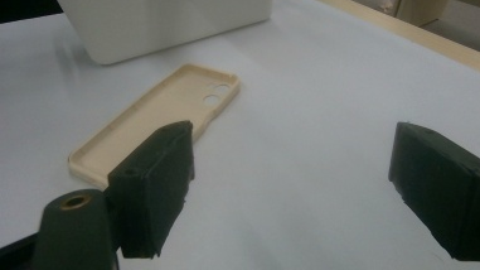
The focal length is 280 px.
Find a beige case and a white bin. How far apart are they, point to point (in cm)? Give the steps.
Beige case: at (158, 119), depth: about 27.1 cm
White bin: at (158, 5), depth: about 32.5 cm
Difference in the image plane: about 13.7 cm
Depth difference = 32.5 - 27.1 = 5.4 cm
Distance = sqrt(difference in the image plane^2 + depth difference^2) = sqrt(13.7^2 + 5.4^2) = 14.7 cm
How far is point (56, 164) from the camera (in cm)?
23.2
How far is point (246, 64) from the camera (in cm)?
34.1
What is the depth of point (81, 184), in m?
0.218
